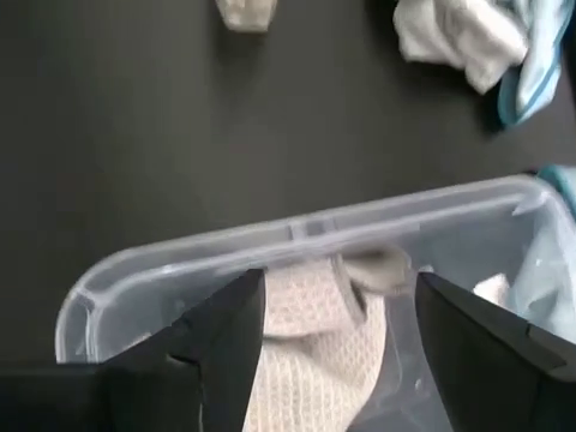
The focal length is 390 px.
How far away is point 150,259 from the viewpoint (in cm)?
16.1

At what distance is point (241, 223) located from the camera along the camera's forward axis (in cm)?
31.3

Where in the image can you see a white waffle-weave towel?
(306, 330)

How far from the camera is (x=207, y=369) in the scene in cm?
6.2

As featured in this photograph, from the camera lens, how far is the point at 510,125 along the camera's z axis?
376mm

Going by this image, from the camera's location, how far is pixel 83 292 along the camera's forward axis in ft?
0.499

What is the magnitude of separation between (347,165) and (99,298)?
238mm

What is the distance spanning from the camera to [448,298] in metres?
0.084

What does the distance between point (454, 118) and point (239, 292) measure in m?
0.353

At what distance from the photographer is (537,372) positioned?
0.056 metres

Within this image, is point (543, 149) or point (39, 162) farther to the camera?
point (543, 149)

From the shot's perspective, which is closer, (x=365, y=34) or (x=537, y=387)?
(x=537, y=387)

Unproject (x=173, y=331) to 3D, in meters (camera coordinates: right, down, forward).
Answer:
(-0.020, 0.021, 0.071)

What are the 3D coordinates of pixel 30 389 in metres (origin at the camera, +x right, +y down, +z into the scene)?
(-0.023, 0.015, 0.036)

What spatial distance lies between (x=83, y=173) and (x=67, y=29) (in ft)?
0.371

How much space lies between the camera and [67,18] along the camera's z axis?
0.305 meters

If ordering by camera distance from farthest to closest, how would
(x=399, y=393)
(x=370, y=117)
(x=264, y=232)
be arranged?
(x=370, y=117)
(x=399, y=393)
(x=264, y=232)

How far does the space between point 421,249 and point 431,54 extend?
0.605ft
